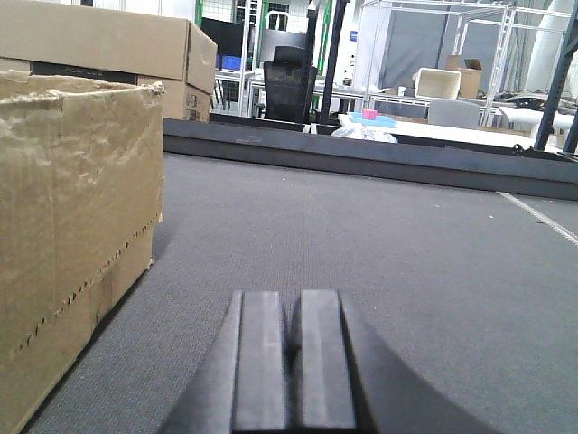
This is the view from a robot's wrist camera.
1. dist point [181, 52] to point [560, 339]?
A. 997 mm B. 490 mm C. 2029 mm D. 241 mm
A.
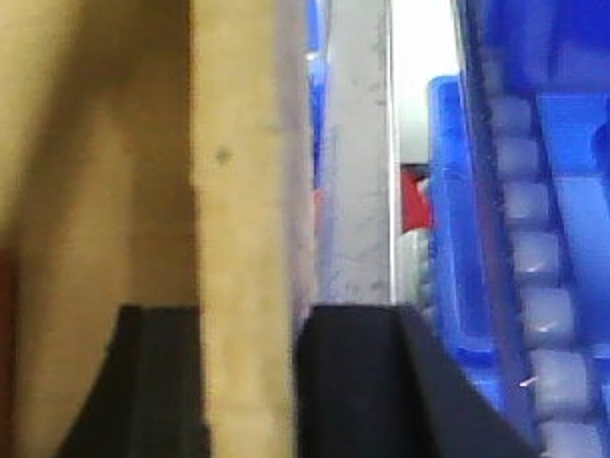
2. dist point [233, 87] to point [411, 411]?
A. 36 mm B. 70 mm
A.
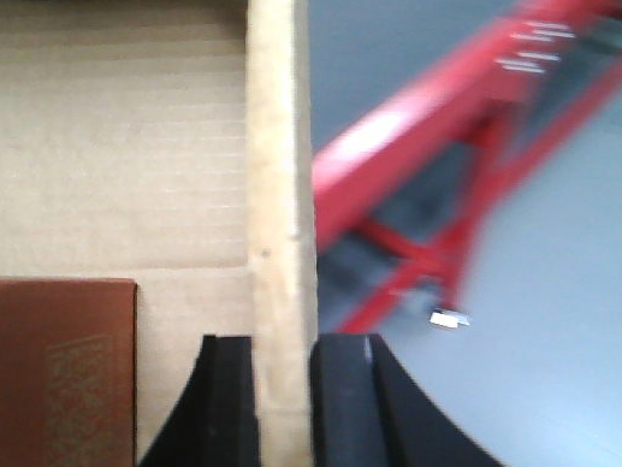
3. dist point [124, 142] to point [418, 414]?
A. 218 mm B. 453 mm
A.
